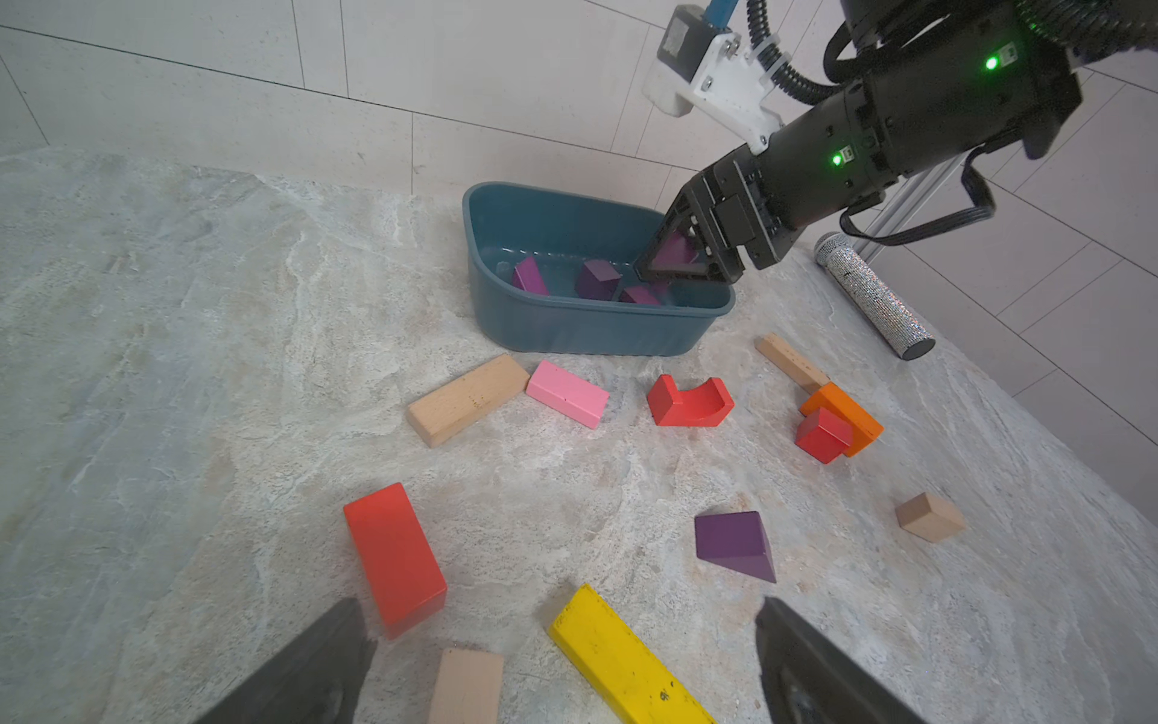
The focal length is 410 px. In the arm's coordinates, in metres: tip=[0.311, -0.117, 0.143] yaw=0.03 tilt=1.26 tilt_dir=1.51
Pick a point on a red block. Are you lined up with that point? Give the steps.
Red block: pixel (408, 584)
Going straight down, the gripper lands at: (493, 694)
Error right in the picture ≈ -0.047 m
Error up in the picture ≈ 0.037 m
Picture right, in the arm's axes = (cos(yaw), sin(yaw)) = (cos(0.03), sin(0.03)) = (1.000, 0.030)
Picture up, in the arm's axes = (-sin(yaw), cos(yaw)) = (-0.030, 1.000)
Move = error right * picture right + error up * picture up = -0.047 * (1.000, 0.030) + 0.037 * (-0.030, 1.000) = (-0.048, 0.036) m
New position = tip + move = (0.311, -0.117) + (-0.048, 0.036) = (0.263, -0.081) m
Length of the move = sqrt((-0.048)^2 + 0.036^2) = 0.060 m
Lined up (within 0.02 m)? 0.060 >= 0.02, so no
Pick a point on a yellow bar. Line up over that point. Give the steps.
Yellow bar: pixel (608, 654)
Going straight down, the gripper lands at: (493, 694)
Error right in the picture ≈ 0.058 m
Error up in the picture ≈ 0.017 m
Picture right, in the arm's axes = (cos(yaw), sin(yaw)) = (cos(0.03), sin(0.03)) = (1.000, 0.030)
Picture up, in the arm's axes = (-sin(yaw), cos(yaw)) = (-0.030, 1.000)
Move = error right * picture right + error up * picture up = 0.058 * (1.000, 0.030) + 0.017 * (-0.030, 1.000) = (0.057, 0.019) m
New position = tip + move = (0.311, -0.117) + (0.057, 0.019) = (0.368, -0.098) m
Length of the move = sqrt(0.057^2 + 0.019^2) = 0.060 m
Lined up before the move (within 0.02 m)? 0.060 >= 0.02, so no
